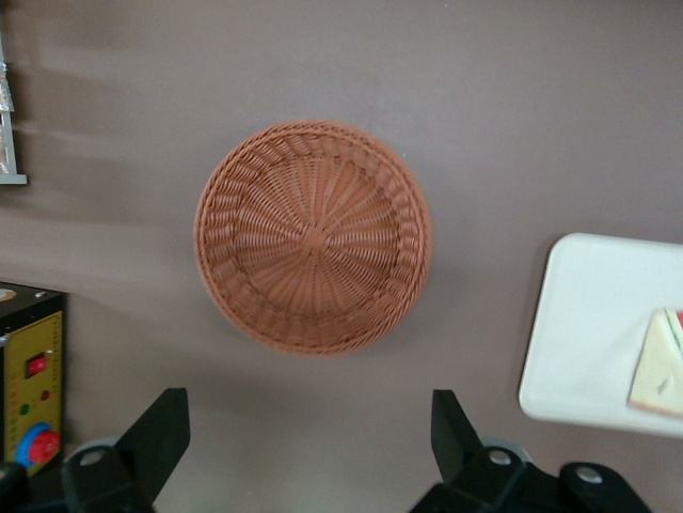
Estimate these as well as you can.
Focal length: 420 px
**Range to pixel (642, 18)? No need to be exact.**
Roughly 49 centimetres

**Depth reading at pixel (454, 145)? No need to be exact.**
Roughly 53 centimetres

**checking depth order, pixel (157, 49) or pixel (132, 383) nearer the camera?**
Pixel (157, 49)

